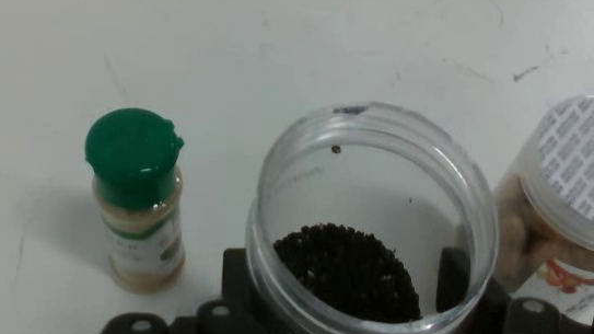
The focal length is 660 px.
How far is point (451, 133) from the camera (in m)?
0.397
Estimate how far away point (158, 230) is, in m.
0.289
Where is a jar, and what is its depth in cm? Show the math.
Location: (132, 146)
Edge pixels: (96, 199), (180, 198)
Span in the image = √((180 - 96)² + (199 - 198)²) = 84 px
Real span ≈ 3.5 cm
Depth = focal length · real span / span in the image = 660 · 3.5 / 84 = 27.5 cm
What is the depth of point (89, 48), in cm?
42.1
